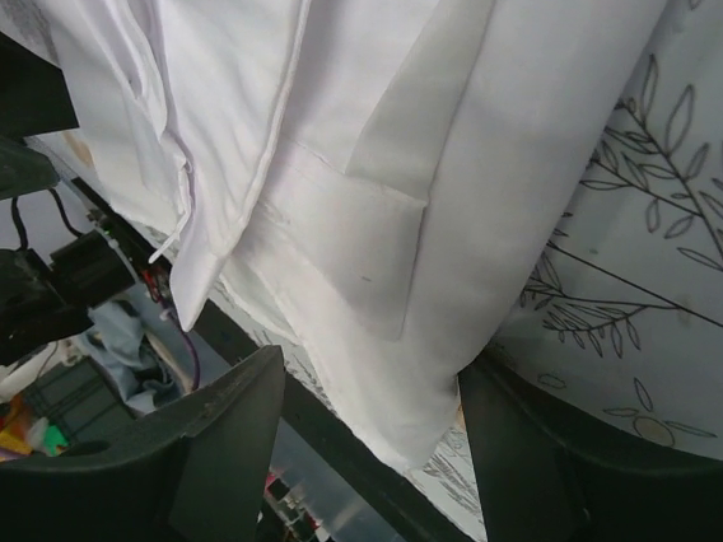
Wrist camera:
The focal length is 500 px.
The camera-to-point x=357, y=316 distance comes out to 15 cm.
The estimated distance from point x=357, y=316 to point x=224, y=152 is 6 cm.
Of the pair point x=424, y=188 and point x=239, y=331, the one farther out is point x=239, y=331.
